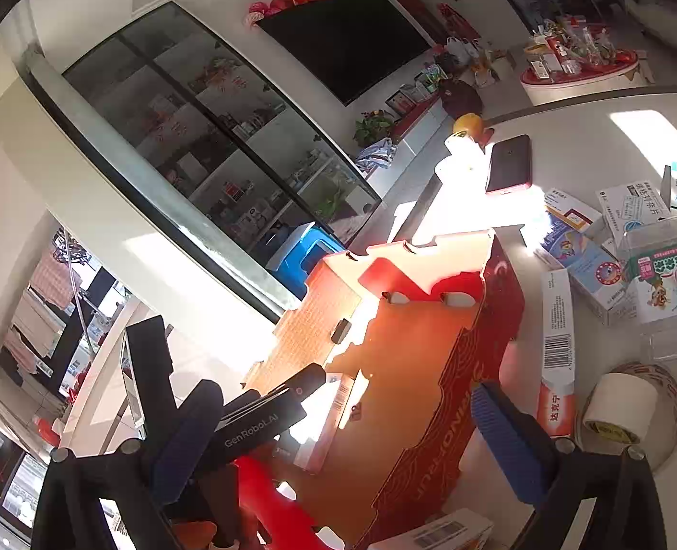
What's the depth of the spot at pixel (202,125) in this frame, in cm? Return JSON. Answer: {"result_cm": 143.1}
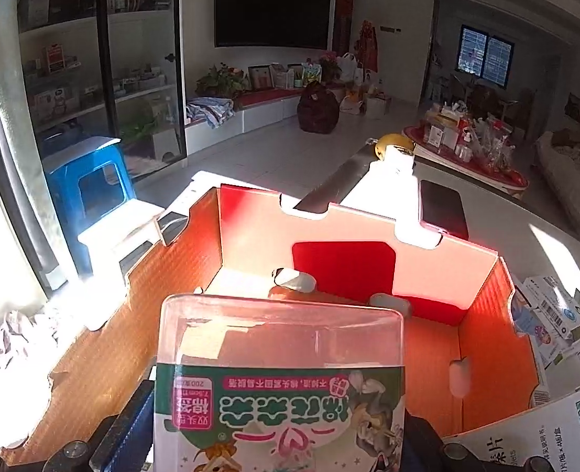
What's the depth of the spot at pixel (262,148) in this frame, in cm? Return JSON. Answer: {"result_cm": 220.6}
